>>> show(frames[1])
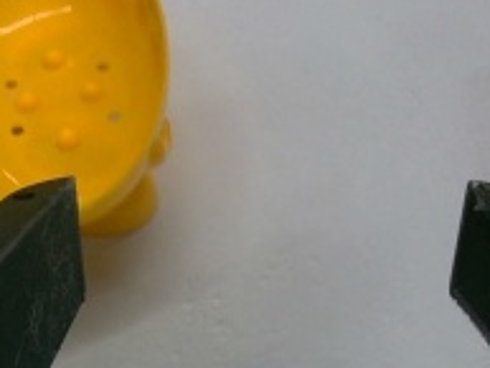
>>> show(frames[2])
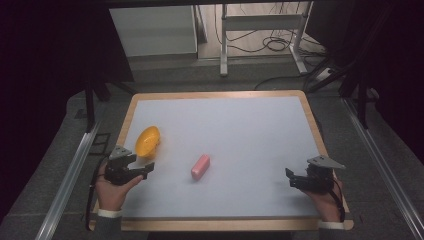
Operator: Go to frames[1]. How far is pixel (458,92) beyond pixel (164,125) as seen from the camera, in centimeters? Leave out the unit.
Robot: 8.5
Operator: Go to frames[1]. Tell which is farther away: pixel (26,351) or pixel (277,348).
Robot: pixel (277,348)
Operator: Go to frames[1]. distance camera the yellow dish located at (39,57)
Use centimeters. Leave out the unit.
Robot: 19.7
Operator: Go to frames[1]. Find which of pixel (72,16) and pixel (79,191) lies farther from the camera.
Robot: pixel (72,16)
